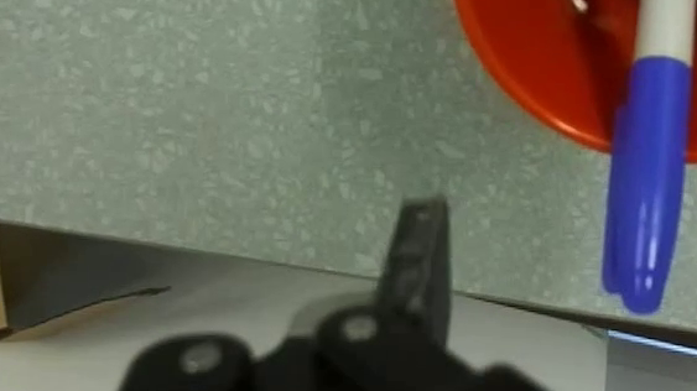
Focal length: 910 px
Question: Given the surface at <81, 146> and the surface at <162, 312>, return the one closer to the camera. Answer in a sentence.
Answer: Of the surface at <81, 146> and the surface at <162, 312>, nearest the camera position is the surface at <81, 146>.

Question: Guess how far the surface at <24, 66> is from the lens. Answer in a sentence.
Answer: As far as I can tell, the surface at <24, 66> is 333 mm from the camera.

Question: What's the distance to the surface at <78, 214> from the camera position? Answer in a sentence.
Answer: The surface at <78, 214> sits 363 mm from the camera.

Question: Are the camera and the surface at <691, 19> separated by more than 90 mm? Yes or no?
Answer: Yes

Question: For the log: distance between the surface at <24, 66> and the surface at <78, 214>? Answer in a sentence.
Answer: Between the surface at <24, 66> and the surface at <78, 214>, the distance is 61 mm.

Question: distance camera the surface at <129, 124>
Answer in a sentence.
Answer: The surface at <129, 124> is at a depth of 334 mm.

